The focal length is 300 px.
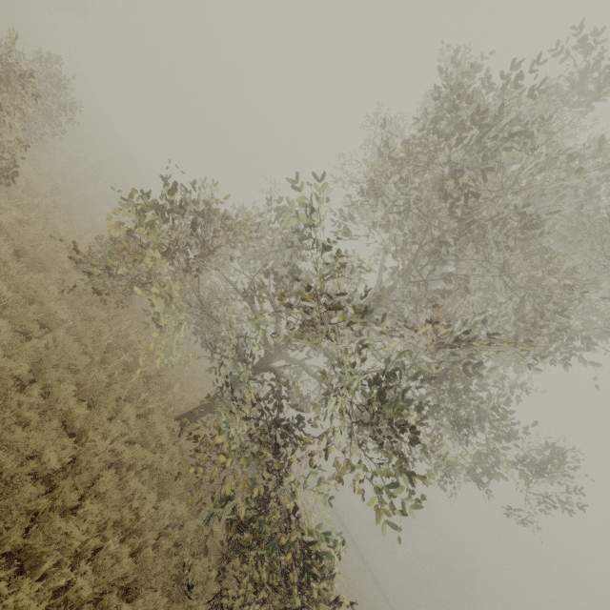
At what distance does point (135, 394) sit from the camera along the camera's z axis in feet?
31.2

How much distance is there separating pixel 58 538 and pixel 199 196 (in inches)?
260

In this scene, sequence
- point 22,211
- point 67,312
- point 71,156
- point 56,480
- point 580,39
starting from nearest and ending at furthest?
1. point 56,480
2. point 580,39
3. point 67,312
4. point 22,211
5. point 71,156

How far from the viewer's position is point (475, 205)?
5414 mm

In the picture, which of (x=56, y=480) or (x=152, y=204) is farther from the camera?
(x=152, y=204)

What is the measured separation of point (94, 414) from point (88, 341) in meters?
2.36

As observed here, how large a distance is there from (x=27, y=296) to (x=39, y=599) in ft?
20.1

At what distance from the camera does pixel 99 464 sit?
21.1 ft

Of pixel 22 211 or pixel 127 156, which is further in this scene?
pixel 127 156

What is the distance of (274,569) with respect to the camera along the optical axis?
686cm

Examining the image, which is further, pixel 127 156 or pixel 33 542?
pixel 127 156

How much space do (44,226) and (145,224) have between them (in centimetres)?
606

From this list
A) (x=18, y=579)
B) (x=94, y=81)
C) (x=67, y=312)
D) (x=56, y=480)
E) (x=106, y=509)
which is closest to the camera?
(x=18, y=579)

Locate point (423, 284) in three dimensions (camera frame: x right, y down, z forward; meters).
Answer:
(3.08, -0.53, 7.92)

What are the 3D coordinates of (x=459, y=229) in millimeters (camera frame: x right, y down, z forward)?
(2850, -1395, 5613)

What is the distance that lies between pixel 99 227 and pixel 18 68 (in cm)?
857

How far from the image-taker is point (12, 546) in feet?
14.6

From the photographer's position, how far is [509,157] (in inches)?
359

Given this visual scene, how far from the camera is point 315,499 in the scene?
280 inches

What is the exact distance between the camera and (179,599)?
264 inches
